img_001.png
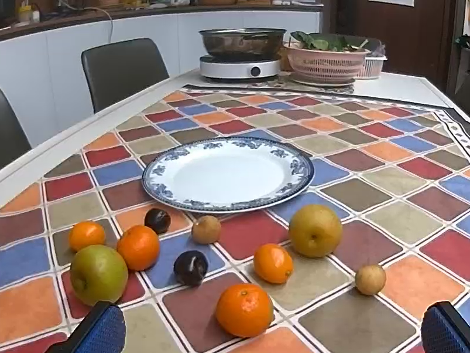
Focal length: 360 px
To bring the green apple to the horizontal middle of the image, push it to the right.
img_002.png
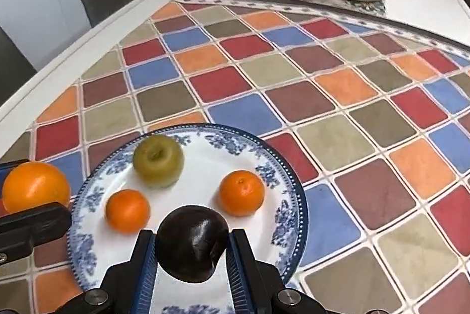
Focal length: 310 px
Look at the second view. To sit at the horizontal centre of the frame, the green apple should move right.
